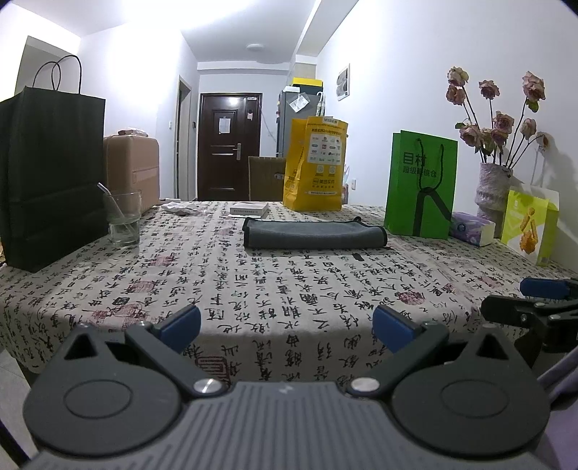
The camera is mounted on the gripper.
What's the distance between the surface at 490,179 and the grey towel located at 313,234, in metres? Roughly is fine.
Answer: around 0.64 metres
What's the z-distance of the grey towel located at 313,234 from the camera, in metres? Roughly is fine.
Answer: around 0.52 metres
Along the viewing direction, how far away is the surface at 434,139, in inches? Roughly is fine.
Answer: around 23 inches
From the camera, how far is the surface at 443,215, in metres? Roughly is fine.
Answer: around 0.63 metres
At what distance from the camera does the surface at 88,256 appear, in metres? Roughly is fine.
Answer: around 0.40 metres
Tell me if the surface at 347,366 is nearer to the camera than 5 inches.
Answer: no
